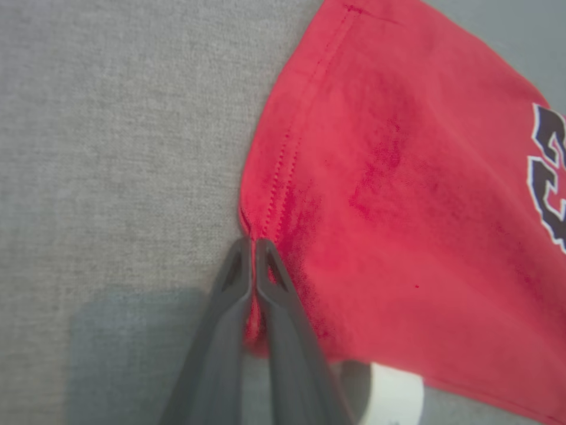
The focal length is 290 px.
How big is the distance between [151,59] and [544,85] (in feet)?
0.985

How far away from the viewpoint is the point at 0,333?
0.208ft

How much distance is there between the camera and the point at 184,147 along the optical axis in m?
0.099

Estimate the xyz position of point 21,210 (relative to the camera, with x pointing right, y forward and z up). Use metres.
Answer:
(-0.073, 0.073, 0.001)

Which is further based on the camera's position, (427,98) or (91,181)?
(427,98)

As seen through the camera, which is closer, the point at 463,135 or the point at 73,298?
the point at 73,298

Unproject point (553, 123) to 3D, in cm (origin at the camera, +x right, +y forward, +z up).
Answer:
(18.0, 19.9, 5.9)

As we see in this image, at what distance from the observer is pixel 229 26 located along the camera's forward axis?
5.00 inches

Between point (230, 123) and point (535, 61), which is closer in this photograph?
point (230, 123)

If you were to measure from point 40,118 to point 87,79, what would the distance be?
2.1cm

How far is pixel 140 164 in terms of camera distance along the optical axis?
0.090m

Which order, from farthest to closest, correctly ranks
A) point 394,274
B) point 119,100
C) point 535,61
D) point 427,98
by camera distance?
point 535,61, point 427,98, point 394,274, point 119,100

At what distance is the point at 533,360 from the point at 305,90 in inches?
6.19

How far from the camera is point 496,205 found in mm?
136

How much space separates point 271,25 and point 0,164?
0.404ft

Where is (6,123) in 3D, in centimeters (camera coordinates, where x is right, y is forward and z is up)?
(-8.3, 7.9, 2.7)

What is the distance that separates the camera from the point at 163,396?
0.074 m

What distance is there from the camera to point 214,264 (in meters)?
0.090

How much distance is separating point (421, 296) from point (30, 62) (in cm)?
16.3

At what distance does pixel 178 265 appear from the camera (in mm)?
86

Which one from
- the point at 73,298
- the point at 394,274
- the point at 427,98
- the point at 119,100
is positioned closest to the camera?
the point at 73,298

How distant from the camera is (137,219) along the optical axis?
0.279 feet

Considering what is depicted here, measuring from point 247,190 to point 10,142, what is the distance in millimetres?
74
